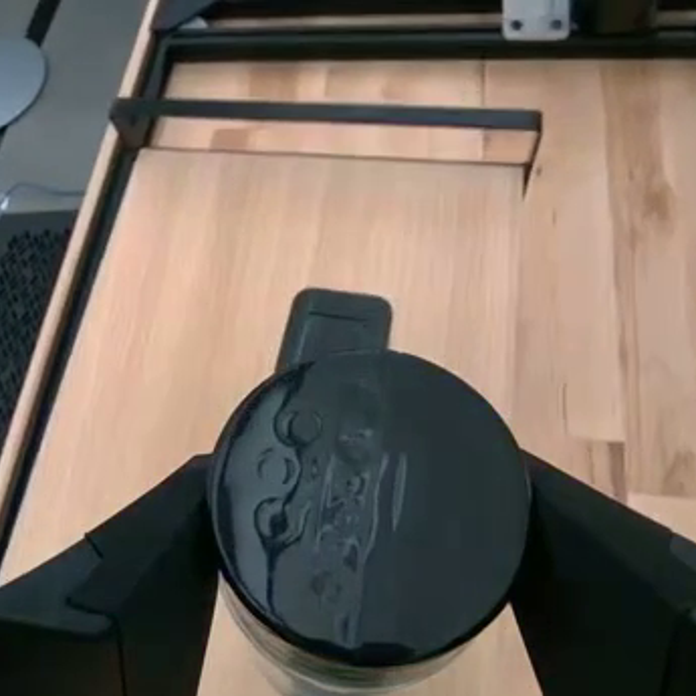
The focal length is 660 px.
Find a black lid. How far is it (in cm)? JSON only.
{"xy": [372, 497], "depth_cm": 8.7}
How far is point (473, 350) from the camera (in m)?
0.276
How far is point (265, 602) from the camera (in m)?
0.082
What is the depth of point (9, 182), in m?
1.739
